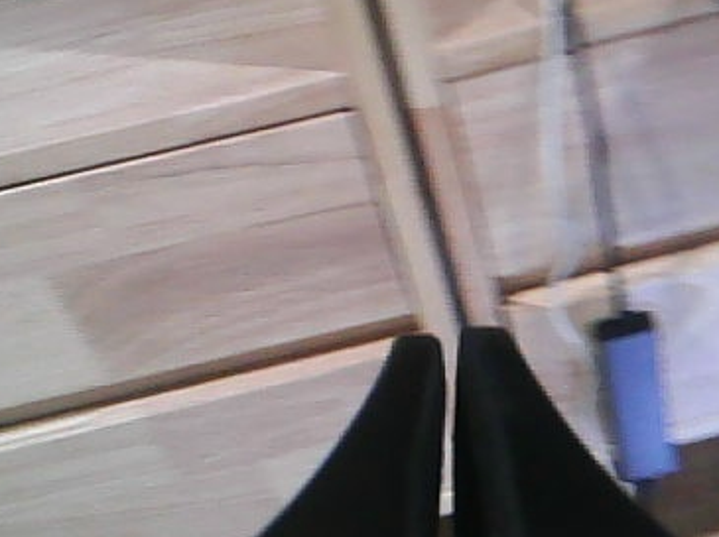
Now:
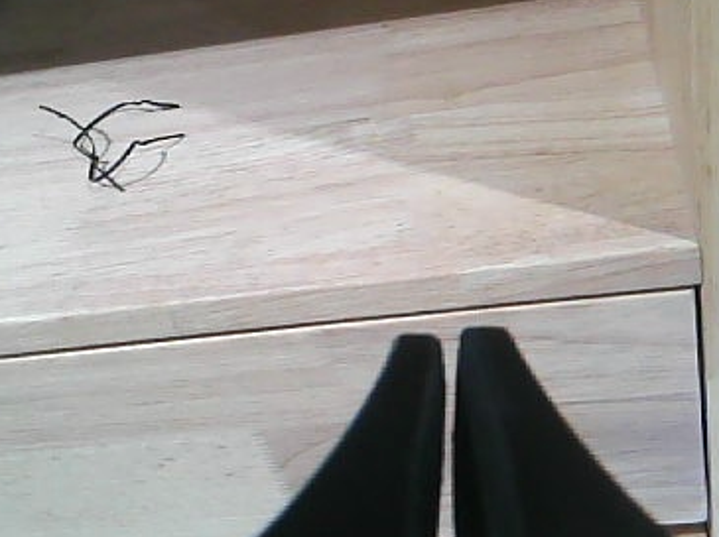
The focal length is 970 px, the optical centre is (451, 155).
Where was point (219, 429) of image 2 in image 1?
[11, 277]
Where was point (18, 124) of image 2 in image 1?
out of view
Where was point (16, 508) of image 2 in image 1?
out of view
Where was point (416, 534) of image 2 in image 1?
on the gripper
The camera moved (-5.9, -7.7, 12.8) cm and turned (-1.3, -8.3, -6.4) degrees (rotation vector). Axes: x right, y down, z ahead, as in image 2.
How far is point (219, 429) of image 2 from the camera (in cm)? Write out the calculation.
Same point in image 1: (11, 277)
Lens distortion: small
Corrected for the turn = (11, 277) rotated by (1.3, 8.3, 6.4) degrees = (163, 209)
Shift in y = 209 - 429 = -220 px
Pixels from centre = 209 - 155 = 54 px
Depth = (focal length × move down - pixels from centre × move ahead) / shift = (970 × (-7.7) - 54 × 12.8) / (-220) = (-7469 - 691.2) / (-220) = -8160.2 / (-220) = 37.1 cm
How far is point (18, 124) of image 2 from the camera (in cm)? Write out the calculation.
Same point in image 1: out of view, so can't triangulate
Depth by eye ≈ 45.6 cm
